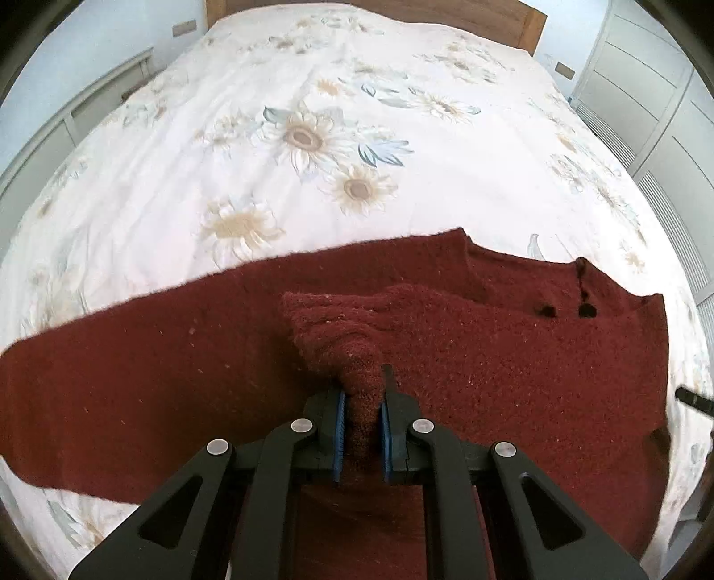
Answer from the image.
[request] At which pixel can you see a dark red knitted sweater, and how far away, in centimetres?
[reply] 512,365, 16 centimetres
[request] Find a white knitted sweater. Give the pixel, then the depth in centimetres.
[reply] I can't spot any white knitted sweater.
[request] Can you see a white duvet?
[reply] yes
